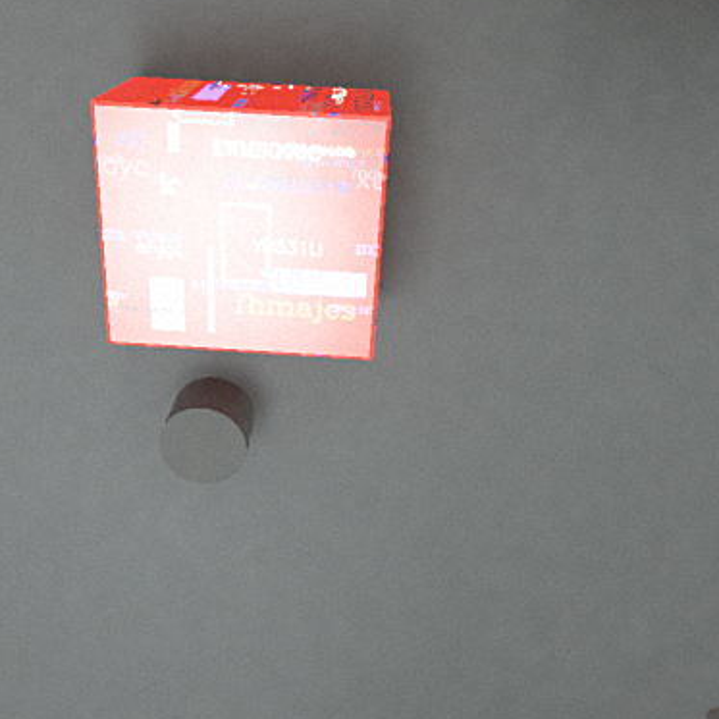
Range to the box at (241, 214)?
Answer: Approximately 18.8 cm.
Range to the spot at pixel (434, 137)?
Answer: Approximately 21.8 cm.
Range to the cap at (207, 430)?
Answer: Approximately 23.2 cm.
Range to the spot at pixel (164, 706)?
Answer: Approximately 30.0 cm.
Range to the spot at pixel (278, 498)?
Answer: Approximately 26.3 cm.
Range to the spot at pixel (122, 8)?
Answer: Approximately 20.6 cm.
